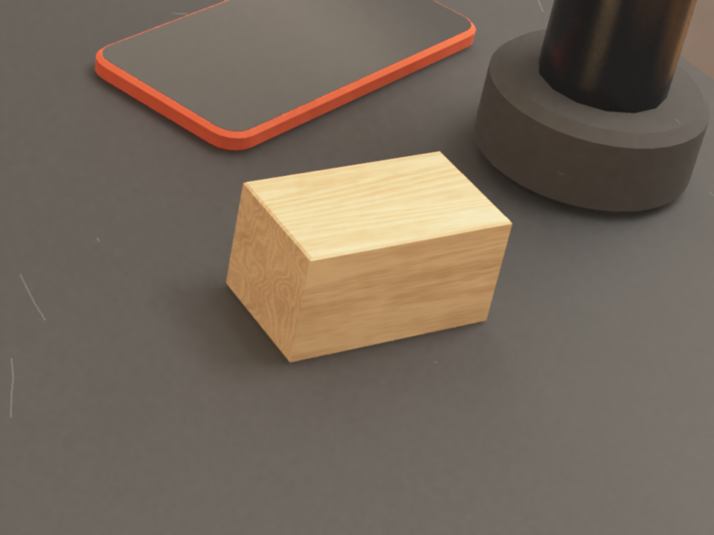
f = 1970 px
How far does the camera sit from the spot at (x=628, y=313), in centimetres? Leave out the unit.
66.7
Along the viewing direction, how far away is the phone at (x=277, y=61), in centimetres? Leave out the unit.
75.1
Estimate the camera's range to the block at (x=365, y=254). I need it in centimetres. Leave out the unit.
59.9
depth of the spot at (x=300, y=248)
I need it in centimetres. Leave out the unit.
59.3
Which has the larger depth value, the spot at (x=323, y=252) or the spot at (x=286, y=169)?
spot at (x=286, y=169)
Depth reading at the spot at (x=329, y=183), in centimetres? Leave out the unit.
62.5
Work out how far the spot at (x=377, y=447) is from the camera's viewpoint. I need it in centimetres. Leave out the unit.
58.5
How far apart are the block at (x=365, y=254) and the phone at (x=277, y=61) in real space, point to point, in centimetres? Leave out the unit.
17.2
